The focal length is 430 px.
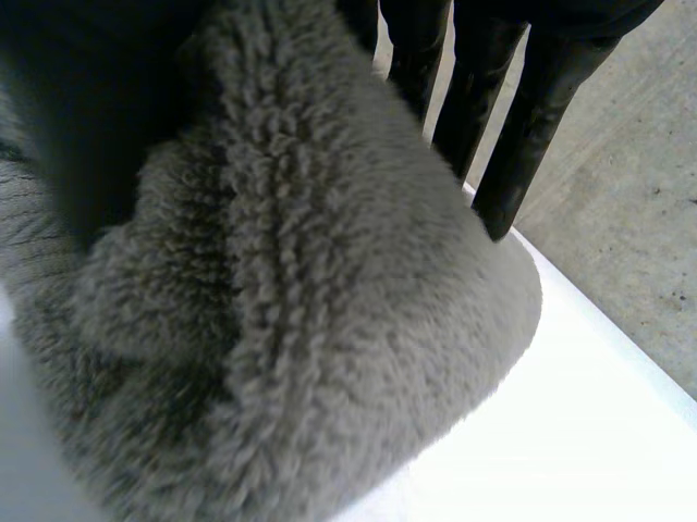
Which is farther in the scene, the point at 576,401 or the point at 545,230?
the point at 545,230

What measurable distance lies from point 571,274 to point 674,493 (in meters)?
0.385

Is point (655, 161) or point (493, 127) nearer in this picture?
point (655, 161)

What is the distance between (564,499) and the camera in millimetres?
174

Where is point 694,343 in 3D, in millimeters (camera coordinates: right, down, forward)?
(425, 104, 516)

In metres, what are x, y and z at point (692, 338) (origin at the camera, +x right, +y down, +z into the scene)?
(0.423, 0.099, 0.518)

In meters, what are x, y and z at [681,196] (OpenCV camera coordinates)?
(0.413, -0.075, 0.521)

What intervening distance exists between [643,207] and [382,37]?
50.4 centimetres

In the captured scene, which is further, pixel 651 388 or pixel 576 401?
pixel 651 388

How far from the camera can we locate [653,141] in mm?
535

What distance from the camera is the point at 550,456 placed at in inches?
7.58

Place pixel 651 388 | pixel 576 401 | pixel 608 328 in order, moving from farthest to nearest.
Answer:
pixel 608 328 → pixel 651 388 → pixel 576 401

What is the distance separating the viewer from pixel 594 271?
0.578 metres

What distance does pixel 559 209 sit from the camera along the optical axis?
60.1 centimetres

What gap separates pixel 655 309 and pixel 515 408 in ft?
1.495

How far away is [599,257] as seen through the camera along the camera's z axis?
0.573 meters

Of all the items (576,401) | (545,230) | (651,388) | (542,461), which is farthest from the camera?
(545,230)

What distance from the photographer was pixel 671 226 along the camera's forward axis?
0.527 metres

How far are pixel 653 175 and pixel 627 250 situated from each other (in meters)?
0.099

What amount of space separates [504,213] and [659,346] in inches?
22.08

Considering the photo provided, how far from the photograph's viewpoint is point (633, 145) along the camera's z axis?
1.798 ft

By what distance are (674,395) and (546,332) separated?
0.871 feet

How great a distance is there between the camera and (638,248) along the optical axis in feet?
1.796
